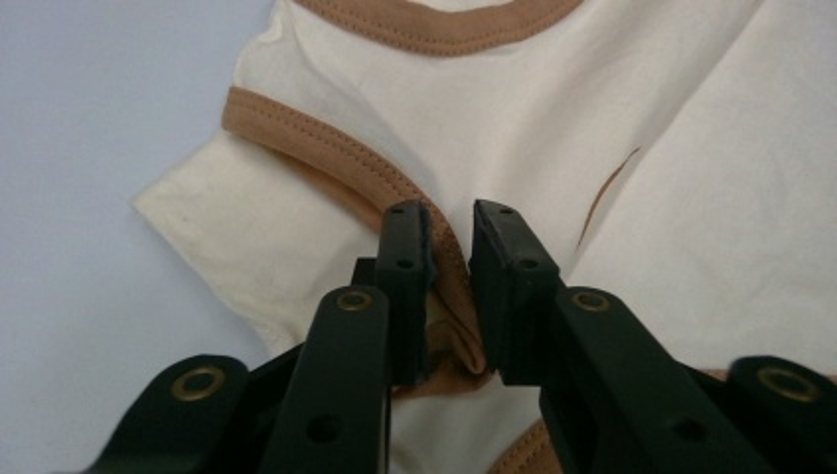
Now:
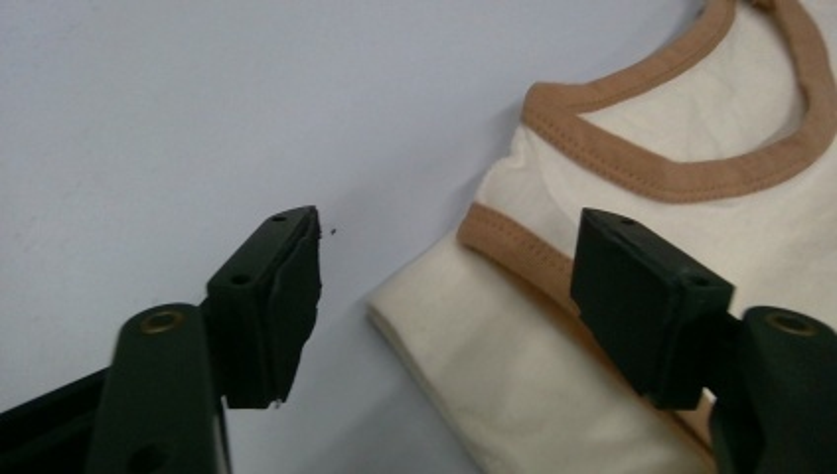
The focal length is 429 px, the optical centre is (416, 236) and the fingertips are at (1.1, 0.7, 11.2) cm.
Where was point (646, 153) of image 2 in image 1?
[407, 4]
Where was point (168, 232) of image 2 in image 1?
out of view
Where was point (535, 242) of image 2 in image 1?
[291, 115]
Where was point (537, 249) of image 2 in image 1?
[294, 122]
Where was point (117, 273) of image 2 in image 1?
out of view
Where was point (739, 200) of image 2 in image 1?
[517, 45]
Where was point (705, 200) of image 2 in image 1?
[482, 49]
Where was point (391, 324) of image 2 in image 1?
[156, 220]
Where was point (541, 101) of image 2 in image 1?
out of view
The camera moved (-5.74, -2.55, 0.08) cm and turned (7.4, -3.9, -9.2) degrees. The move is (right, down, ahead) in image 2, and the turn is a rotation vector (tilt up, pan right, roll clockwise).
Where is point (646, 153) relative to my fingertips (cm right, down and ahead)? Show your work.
In image 1: (407, 4)
Lens distortion: small
Corrected for the turn = (407, 4) rotated by (-7.4, 3.9, 9.2) degrees = (467, 74)
Parallax in x = 467 - 646 = -179 px
Pixels from centre = 467 - 416 = 51 px
Depth = (focal length * move right - pixels from centre * move ahead) / parallax = (429 * (-5.74) - 51 * 0.08) / (-179) = (-2462.46 - 4.08) / (-179) = -2466.54 / (-179) = 13.8 cm
Right of the camera = (x - centre x) * depth / focal length = (646 - 416) * 13.8 / 429 = 7.4 cm
Down from the camera = (y - centre y) * depth / focal length = (153 - 236) * 13.8 / 429 = -2.7 cm
Offset = (right, down, depth) - fingertips = (7.4, -2.7, 13.8) - (1.1, 0.7, 11.2) = (6.3, -3.4, 2.6) cm
Between the fingers? no
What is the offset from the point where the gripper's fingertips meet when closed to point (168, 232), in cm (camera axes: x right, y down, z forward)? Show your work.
In image 1: out of view, so can't triangulate
Depth by eye: about 13.3 cm
Right of the camera = (x - centre x) * depth / focal length = (168 - 416) * 13.3 / 429 = -7.7 cm
Down from the camera = (y - centre y) * depth / focal length = (232 - 236) * 13.3 / 429 = -0.1 cm
Offset = (right, down, depth) - fingertips = (-7.7, -0.1, 13.3) - (1.1, 0.7, 11.2) = (-8.8, -0.8, 2.1) cm
Between the fingers? no
